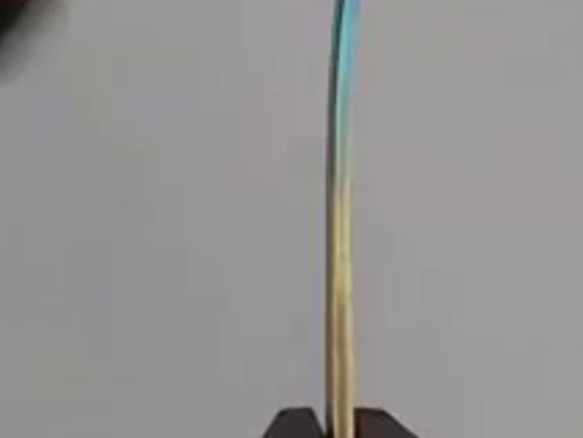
- Looking at this photo, what's the depth of point (272, 269)?
[A] 15.0 cm
[B] 27.6 cm
[C] 8.2 cm
- [B] 27.6 cm
- If I'm looking through this camera, how far away is point (250, 349)?
[A] 27.3 cm
[B] 12.9 cm
- [A] 27.3 cm
- Estimate how far from the lens point (532, 340) is.
[A] 27.3 cm
[B] 12.7 cm
- [A] 27.3 cm
- What's the distance from my viewpoint to point (439, 190)?
[A] 28.0 cm
[B] 46.4 cm
- [A] 28.0 cm
